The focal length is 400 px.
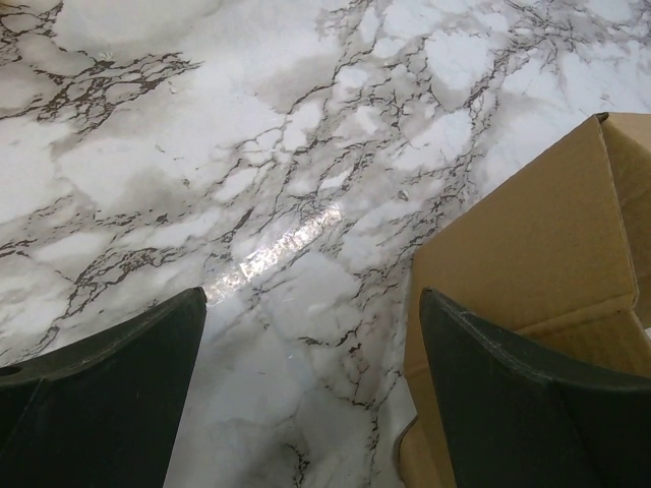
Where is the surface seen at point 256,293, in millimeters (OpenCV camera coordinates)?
(-29, 18, 164)

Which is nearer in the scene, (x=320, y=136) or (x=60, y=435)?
(x=60, y=435)

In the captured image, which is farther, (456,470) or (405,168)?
(405,168)

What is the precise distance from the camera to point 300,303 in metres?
0.171

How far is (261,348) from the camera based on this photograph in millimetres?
159

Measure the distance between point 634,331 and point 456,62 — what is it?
22.1 cm

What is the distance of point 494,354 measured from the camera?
86 millimetres

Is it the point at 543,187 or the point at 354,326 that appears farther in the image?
the point at 354,326

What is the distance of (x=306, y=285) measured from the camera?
0.571ft

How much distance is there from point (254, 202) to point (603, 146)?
0.417 ft

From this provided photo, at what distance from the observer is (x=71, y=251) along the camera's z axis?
5.56 inches

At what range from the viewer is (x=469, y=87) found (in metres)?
0.258

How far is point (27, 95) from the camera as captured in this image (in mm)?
150

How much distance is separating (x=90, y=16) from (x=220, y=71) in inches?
2.21

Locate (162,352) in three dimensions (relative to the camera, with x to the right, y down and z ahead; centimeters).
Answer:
(-4.7, 2.9, 11.3)

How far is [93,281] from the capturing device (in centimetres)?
14.1

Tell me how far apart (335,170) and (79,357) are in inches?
5.52

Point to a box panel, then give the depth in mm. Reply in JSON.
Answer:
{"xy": [529, 244], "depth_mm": 125}
